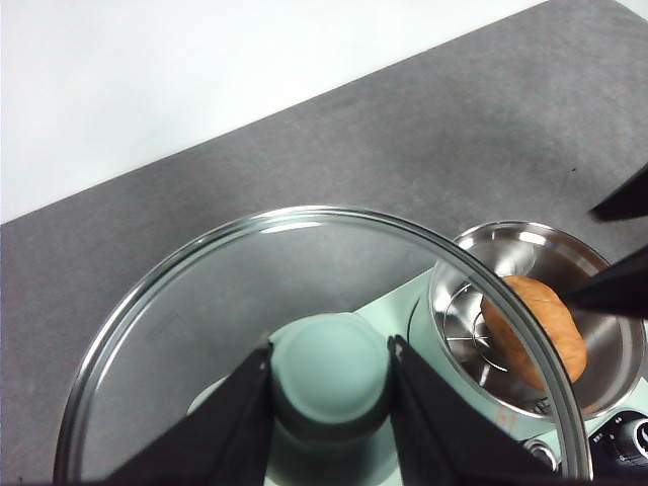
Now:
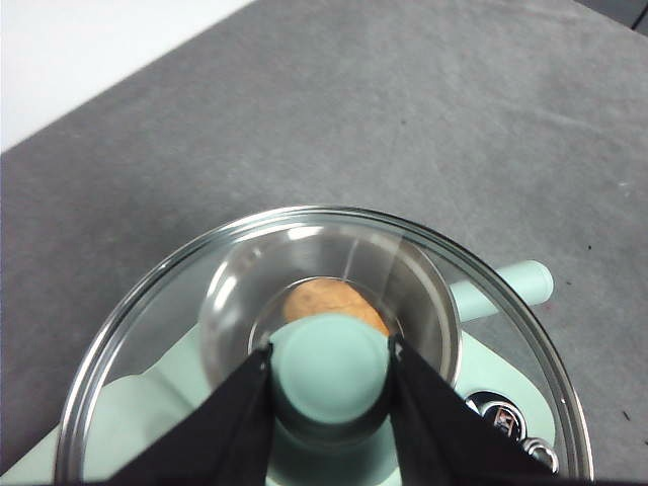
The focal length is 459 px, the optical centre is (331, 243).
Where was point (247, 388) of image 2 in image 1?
on the gripper
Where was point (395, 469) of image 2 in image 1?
moved
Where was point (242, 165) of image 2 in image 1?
[426, 176]
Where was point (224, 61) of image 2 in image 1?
[420, 87]
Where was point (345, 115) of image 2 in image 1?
[521, 153]
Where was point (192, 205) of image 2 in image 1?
[382, 200]
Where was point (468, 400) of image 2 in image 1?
[621, 414]
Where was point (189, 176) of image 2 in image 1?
[382, 177]
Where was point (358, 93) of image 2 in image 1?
[535, 136]
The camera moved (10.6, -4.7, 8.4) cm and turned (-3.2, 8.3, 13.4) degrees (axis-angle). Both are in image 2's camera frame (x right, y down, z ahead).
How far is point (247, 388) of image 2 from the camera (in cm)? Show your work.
Match in image 1: it moves with the camera, so can't triangulate
Depth by eye ≈ 9.4 cm
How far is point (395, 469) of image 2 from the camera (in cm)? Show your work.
Match in image 1: it moved, so can't triangulate
Depth by eye ≈ 11.2 cm
